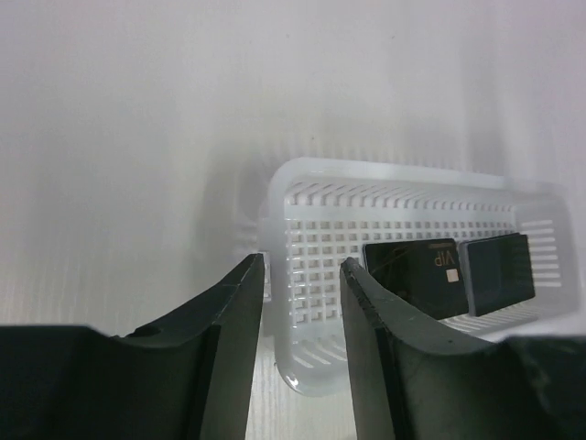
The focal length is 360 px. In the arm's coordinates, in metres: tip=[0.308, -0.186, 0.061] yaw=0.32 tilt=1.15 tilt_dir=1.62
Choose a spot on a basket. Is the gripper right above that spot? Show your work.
Basket: pixel (330, 206)
Going straight down, the gripper lands at: (286, 268)
Gap right in the image ≈ 0.047 m
Gap up in the image ≈ 0.040 m
Image right, in the arm's axes = (cos(yaw), sin(yaw)) = (cos(0.32), sin(0.32)) = (0.949, 0.315)
Image up, in the arm's axes = (-sin(yaw), cos(yaw)) = (-0.315, 0.949)
Move = gap right * image right + gap up * image up = 0.047 * (0.949, 0.315) + 0.040 * (-0.315, 0.949) = (0.032, 0.053) m
New position = tip + move = (0.308, -0.186) + (0.032, 0.053) = (0.340, -0.133) m
Length of the move = sqrt(0.032^2 + 0.053^2) = 0.062 m
Lined up (within 0.02 m)? 0.062 >= 0.02, so no
